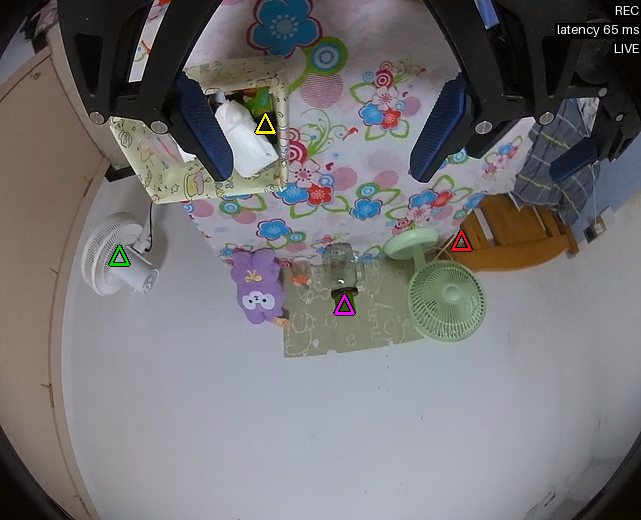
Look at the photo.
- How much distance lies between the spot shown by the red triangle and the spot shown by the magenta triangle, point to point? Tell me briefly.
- Estimated: 55.5 centimeters.
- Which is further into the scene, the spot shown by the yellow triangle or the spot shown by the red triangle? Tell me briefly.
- The spot shown by the red triangle is further.
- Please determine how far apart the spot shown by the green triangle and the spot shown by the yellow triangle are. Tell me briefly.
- I get 67.3 centimeters.
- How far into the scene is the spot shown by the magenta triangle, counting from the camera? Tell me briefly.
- Depth: 61.2 centimeters.
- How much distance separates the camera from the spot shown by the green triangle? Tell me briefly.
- 57.6 centimeters.
